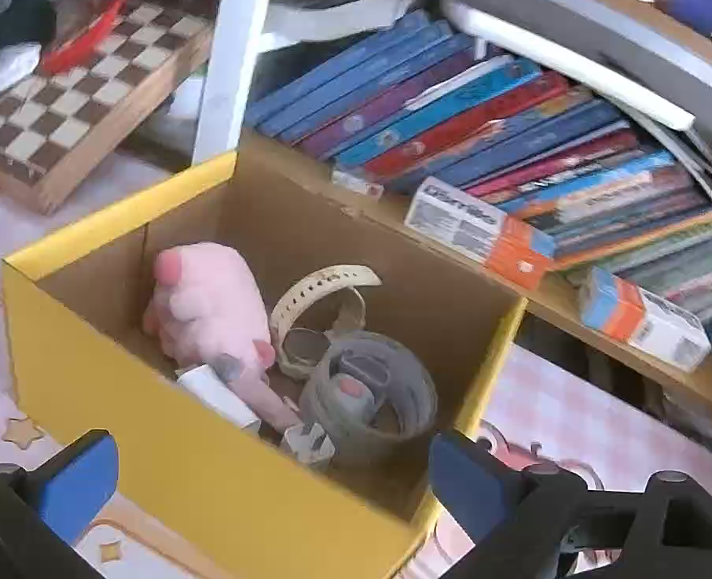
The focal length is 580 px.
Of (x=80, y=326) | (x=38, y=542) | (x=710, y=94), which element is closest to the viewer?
(x=38, y=542)

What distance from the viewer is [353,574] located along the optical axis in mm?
239

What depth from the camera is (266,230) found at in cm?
43.7

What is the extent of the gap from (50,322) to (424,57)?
0.44 m

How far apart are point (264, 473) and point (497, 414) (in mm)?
279

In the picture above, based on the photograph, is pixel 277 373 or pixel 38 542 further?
pixel 277 373

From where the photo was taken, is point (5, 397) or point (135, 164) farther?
point (135, 164)

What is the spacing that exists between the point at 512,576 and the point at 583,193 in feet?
1.78

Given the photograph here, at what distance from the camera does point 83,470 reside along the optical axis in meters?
0.11

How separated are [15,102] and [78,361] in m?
0.38

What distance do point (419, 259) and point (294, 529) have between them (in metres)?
0.21

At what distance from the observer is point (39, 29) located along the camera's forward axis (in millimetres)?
579

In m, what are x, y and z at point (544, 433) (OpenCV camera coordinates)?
(0.159, 0.117, 0.461)

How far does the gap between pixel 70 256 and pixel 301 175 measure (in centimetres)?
33.2

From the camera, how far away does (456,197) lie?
0.57m

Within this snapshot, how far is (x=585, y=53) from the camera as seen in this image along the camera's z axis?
0.62 m

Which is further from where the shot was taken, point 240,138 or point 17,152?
point 240,138

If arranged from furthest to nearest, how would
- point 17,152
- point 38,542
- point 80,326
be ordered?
point 17,152 → point 80,326 → point 38,542

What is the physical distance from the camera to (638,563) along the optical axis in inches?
2.42

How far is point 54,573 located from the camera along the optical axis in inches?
2.19

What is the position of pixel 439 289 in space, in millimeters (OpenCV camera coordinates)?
(57, 0, 399)

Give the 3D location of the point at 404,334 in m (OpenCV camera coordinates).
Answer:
(0.035, 0.032, 0.421)

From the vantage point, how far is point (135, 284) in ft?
1.24
